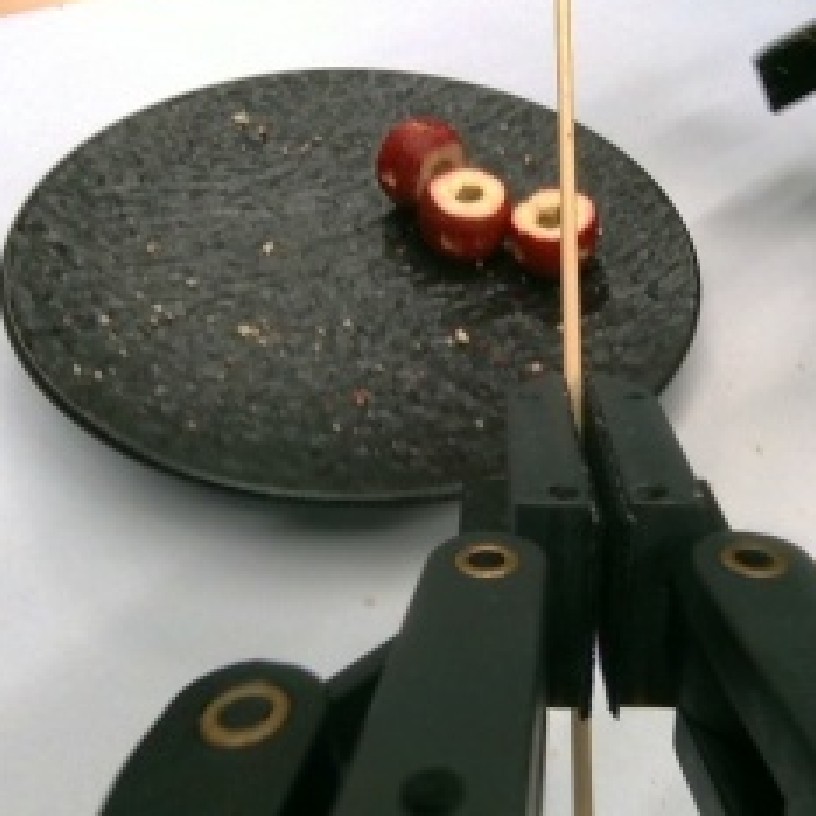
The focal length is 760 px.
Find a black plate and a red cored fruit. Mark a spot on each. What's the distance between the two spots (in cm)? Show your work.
Black plate: at (246, 330), depth ≈ 21.9 cm
Red cored fruit: at (422, 148), depth ≈ 25.0 cm
Gap in the image plane ≈ 7.9 cm
Depth gap = 25.0 − 21.9 = 3.1 cm
Total distance = √(gap in the image plane² + depth gap²) = √(7.9² + 3.1²) = 8.5 cm
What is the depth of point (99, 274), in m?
0.218
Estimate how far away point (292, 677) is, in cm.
6.2
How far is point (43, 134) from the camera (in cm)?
29.1
